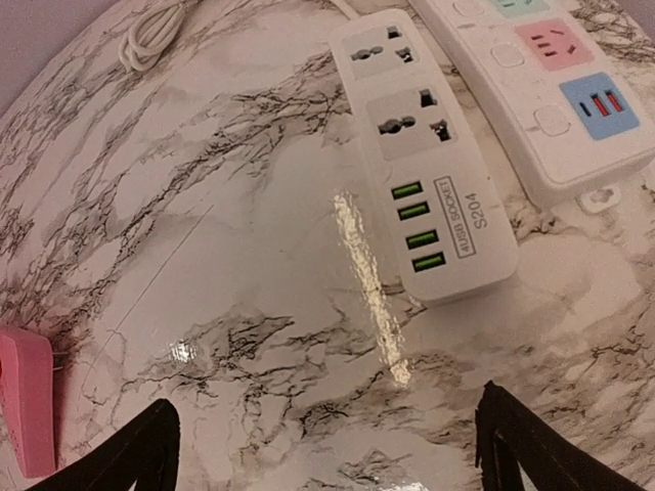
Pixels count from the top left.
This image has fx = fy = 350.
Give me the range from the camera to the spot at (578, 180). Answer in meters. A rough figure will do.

Around 0.12 meters.

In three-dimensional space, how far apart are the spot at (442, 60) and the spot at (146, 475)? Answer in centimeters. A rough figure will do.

Estimated: 24 centimeters.

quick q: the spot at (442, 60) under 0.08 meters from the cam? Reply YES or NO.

NO

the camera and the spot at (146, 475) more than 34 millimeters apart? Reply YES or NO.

YES

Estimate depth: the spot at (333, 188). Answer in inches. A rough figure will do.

That's 7 inches.

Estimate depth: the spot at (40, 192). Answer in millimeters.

The spot at (40, 192) sits about 294 millimeters away.

